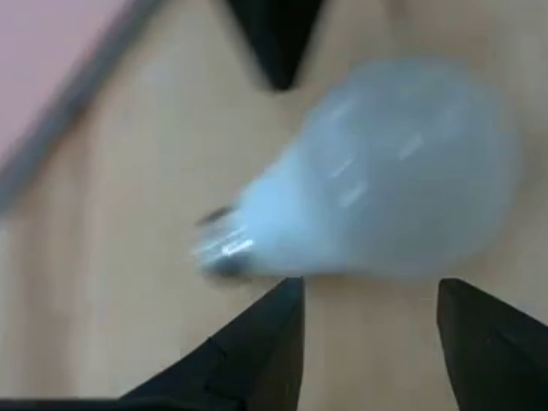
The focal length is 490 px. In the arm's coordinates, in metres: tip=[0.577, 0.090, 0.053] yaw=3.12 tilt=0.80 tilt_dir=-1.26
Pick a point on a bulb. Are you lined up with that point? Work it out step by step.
Bulb: pixel (370, 188)
Spot straight below the gripper: (405, 327)
Gap right in the picture ≈ 0.001 m
Gap up in the picture ≈ 0.024 m
Picture right, in the arm's axes = (cos(yaw), sin(yaw)) = (cos(3.12), sin(3.12)) = (-1.000, 0.022)
Picture up, in the arm's axes = (-sin(yaw), cos(yaw)) = (-0.022, -1.000)
Move = gap right × picture right + gap up × picture up = 0.001 × (-1.000, 0.022) + 0.024 × (-0.022, -1.000) = (-0.002, -0.024) m
Target = tip + move = (0.577, 0.090) + (-0.002, -0.024) = (0.575, 0.066) m
Length of the move = √((-0.002)² + (-0.024)²) = 0.024 m
Lined up (within 0.02 m)? 0.024 ≥ 0.02, so no
